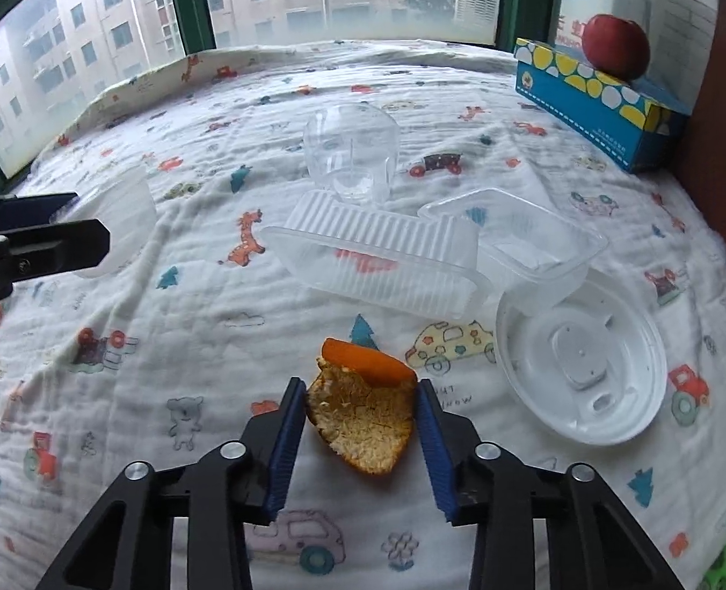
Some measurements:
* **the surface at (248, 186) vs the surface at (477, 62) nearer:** the surface at (248, 186)
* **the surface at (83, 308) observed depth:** 17.1 cm
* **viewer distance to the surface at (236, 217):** 21.1 cm
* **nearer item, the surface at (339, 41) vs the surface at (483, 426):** the surface at (483, 426)
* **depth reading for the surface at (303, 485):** 11.2 cm
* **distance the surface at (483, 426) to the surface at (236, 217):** 19.4 cm
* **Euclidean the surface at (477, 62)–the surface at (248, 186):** 45.1 cm
